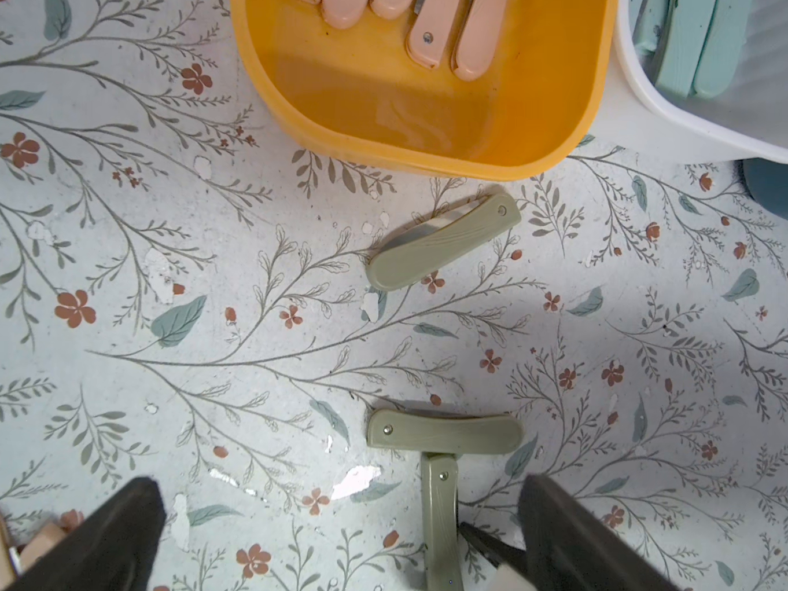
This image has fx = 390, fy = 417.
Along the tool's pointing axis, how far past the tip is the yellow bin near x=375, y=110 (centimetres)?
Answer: 17.5 cm
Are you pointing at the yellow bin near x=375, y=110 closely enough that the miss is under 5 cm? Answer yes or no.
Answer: no
